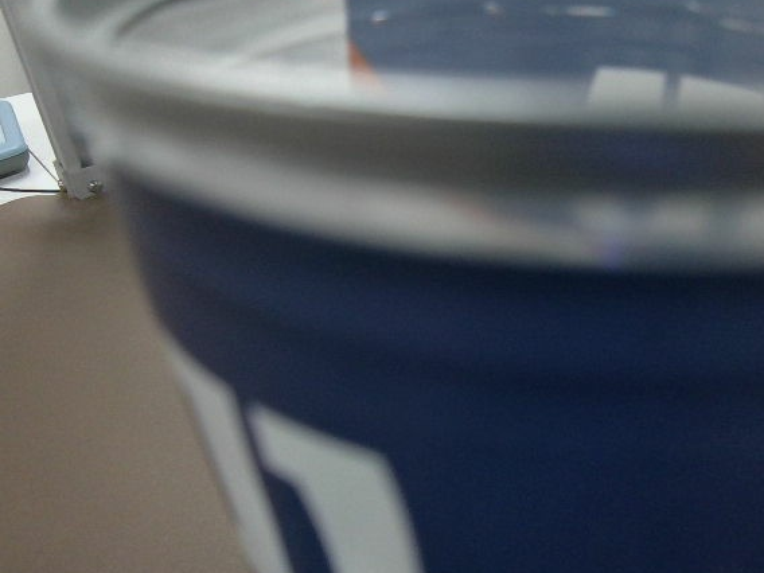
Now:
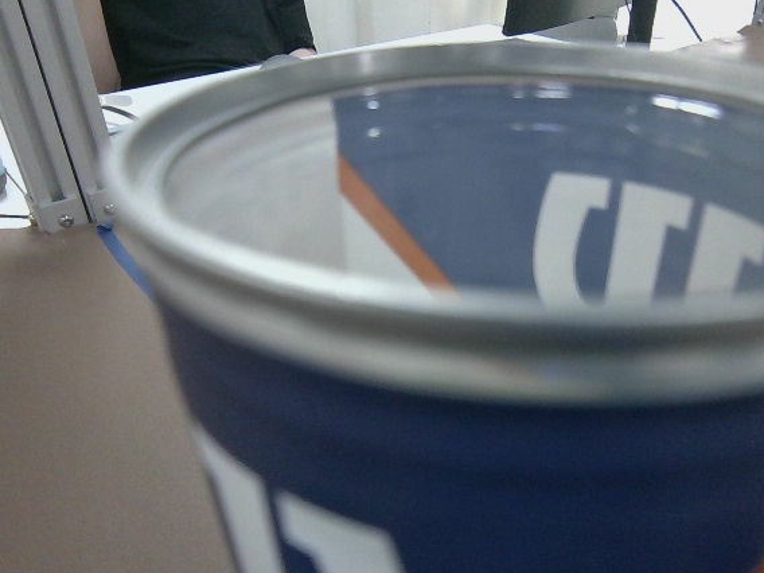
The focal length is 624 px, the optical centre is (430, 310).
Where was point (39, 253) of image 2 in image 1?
[69, 219]
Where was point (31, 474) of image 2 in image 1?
[72, 425]
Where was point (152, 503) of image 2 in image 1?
[192, 453]
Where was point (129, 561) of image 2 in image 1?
[173, 507]
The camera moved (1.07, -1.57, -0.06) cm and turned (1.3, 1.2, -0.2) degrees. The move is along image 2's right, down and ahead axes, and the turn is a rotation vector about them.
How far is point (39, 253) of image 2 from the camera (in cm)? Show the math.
Same point in image 1: (69, 219)
Lens distortion: small
Corrected for the turn = (69, 219) rotated by (-1.3, -1.2, 0.2) degrees = (53, 231)
Disparity in y = 231 - 253 = -22 px
Pixels from centre = 231 - 310 = -79 px
Depth = (focal length * move down - pixels from centre * move ahead) / disparity = (624 * (-1.57) - (-79) * (-0.06)) / (-22) = (-979.68 - 4.74) / (-22) = -984.42 / (-22) = 44.7 cm
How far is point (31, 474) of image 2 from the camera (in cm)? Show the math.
Same point in image 1: (72, 425)
Lens distortion: small
Corrected for the turn = (72, 425) rotated by (-1.3, -1.2, 0.2) degrees = (52, 440)
Disparity in y = 440 - 474 = -34 px
Pixels from centre = 440 - 310 = 130 px
Depth = (focal length * move down - pixels from centre * move ahead) / disparity = (624 * (-1.57) - 130 * (-0.06)) / (-34) = (-979.68 - (-7.8)) / (-34) = -971.88 / (-34) = 28.6 cm
